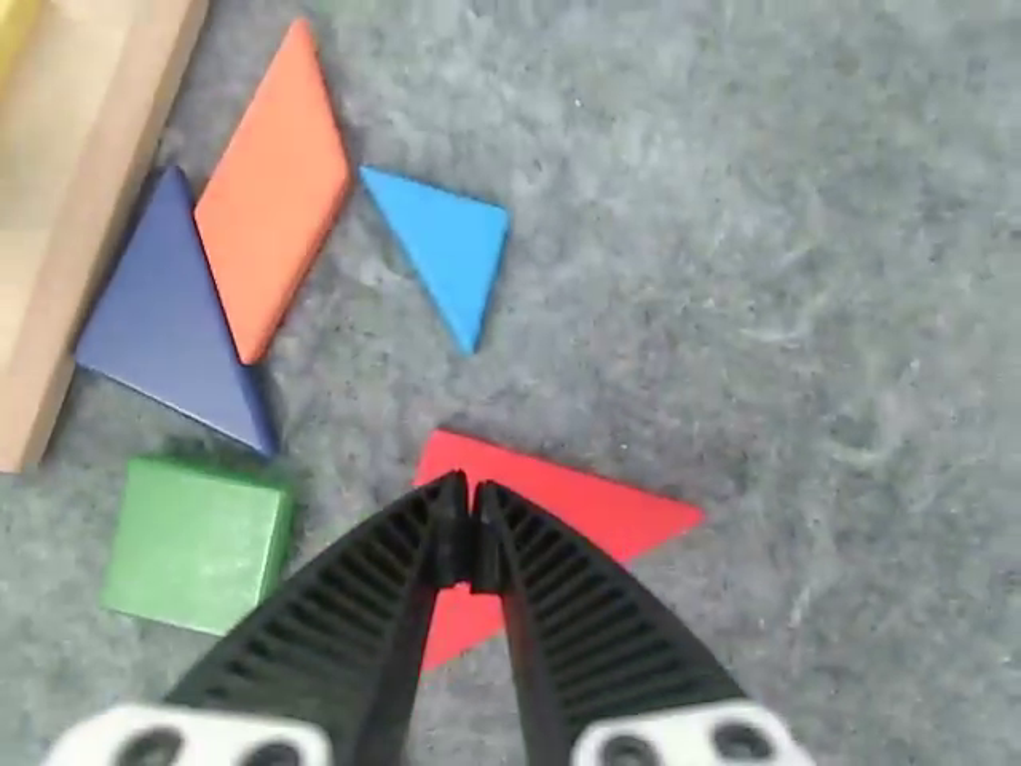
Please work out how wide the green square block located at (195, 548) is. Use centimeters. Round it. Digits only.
4
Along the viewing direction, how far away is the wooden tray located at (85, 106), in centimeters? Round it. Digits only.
16
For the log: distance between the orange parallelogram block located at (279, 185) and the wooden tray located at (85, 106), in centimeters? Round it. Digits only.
5
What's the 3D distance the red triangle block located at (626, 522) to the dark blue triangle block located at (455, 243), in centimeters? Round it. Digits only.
8
